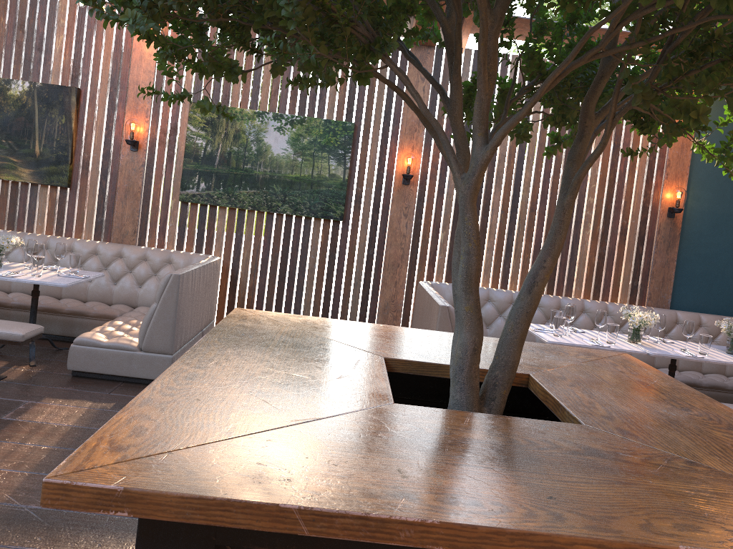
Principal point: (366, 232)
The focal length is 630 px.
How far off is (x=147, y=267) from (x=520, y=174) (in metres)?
3.83

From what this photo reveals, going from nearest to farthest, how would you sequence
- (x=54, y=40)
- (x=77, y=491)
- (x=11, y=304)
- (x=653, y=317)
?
(x=77, y=491) < (x=653, y=317) < (x=11, y=304) < (x=54, y=40)

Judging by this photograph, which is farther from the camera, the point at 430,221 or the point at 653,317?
the point at 430,221

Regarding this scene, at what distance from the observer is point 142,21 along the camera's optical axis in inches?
70.2

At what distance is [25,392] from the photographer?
167 inches

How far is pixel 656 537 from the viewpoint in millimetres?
1101

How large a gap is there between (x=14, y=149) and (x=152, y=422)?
587cm

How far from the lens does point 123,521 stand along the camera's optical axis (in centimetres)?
280

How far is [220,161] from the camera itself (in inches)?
248

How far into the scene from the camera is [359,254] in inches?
254

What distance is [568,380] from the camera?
7.19 feet

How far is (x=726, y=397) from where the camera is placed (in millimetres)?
5786

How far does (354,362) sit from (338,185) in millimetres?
4360

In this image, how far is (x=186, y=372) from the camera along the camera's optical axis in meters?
1.73

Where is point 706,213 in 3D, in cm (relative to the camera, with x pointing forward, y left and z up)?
(657, -352, 19)

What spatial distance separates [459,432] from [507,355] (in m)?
0.46

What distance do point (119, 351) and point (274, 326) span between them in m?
2.66

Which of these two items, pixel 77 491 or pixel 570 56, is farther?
pixel 570 56

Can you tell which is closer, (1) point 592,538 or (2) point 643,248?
(1) point 592,538

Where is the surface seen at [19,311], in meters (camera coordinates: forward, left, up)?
(5.60, 3.06, -0.70)

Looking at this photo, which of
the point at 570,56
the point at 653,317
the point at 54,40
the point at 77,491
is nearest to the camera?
the point at 77,491

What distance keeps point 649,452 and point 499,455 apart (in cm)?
42

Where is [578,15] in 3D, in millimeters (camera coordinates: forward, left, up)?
(2855, -957, 977)
